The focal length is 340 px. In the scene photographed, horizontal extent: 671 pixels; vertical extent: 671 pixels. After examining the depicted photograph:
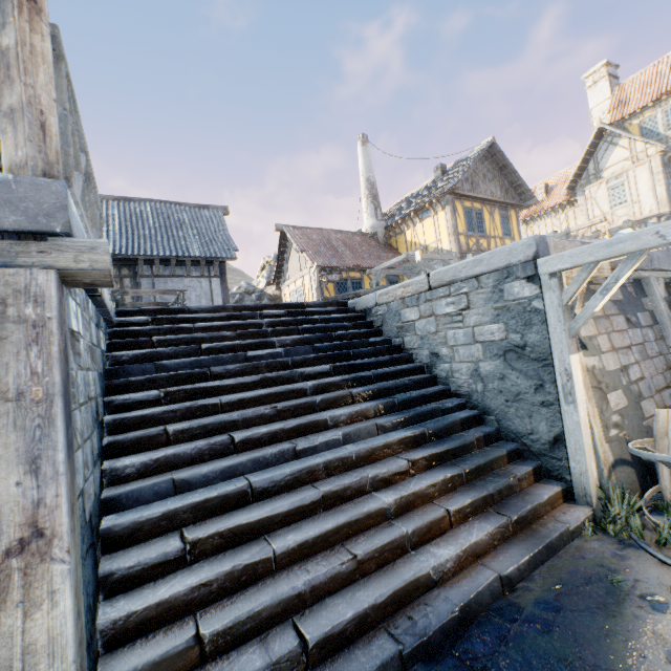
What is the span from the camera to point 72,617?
1446mm

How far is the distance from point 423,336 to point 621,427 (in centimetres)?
281

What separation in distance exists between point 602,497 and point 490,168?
62.3 ft

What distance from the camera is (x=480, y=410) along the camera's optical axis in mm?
4816

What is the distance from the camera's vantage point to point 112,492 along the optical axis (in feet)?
9.31

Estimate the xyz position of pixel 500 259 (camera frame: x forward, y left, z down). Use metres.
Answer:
(4.30, -2.12, -0.98)

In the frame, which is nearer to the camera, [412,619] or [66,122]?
[66,122]

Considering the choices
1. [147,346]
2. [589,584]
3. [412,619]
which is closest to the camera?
[412,619]

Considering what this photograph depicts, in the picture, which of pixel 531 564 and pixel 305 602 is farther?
pixel 531 564

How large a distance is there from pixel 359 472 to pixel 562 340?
107 inches

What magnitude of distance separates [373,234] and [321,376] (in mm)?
16746

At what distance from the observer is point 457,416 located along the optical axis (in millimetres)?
4637

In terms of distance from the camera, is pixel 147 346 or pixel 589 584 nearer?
pixel 589 584

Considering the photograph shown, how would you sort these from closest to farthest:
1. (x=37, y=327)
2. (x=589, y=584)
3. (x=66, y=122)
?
(x=37, y=327) < (x=66, y=122) < (x=589, y=584)

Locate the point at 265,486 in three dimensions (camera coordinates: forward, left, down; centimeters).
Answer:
(317, 66, 143)

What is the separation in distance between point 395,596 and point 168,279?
12608 mm

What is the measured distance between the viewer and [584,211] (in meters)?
20.9

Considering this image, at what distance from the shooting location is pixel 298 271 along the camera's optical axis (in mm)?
17359

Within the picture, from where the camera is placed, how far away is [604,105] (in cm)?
2117

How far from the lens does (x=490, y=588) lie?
2762 millimetres

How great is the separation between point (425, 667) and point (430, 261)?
16.7 metres

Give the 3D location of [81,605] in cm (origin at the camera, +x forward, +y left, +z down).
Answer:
(160, 121, 129)

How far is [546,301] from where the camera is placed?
12.8 feet
